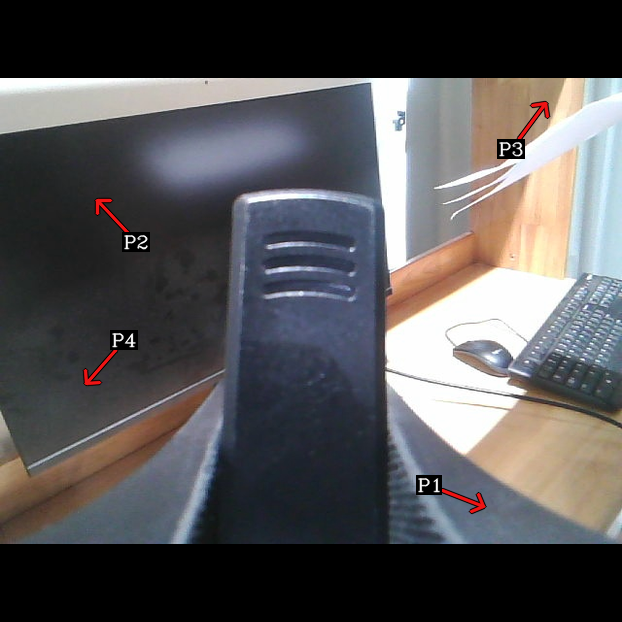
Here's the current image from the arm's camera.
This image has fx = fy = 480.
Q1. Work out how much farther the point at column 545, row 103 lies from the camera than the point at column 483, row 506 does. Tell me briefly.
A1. 0.865m farther.

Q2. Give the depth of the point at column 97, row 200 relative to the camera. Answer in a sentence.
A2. That's 0.463m.

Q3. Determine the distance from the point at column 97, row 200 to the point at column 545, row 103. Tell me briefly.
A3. Best guess: 0.852m.

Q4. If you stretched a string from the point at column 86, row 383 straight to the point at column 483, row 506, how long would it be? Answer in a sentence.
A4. My estimate is 0.491m.

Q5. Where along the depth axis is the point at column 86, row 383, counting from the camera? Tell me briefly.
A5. Approximately 0.490m.

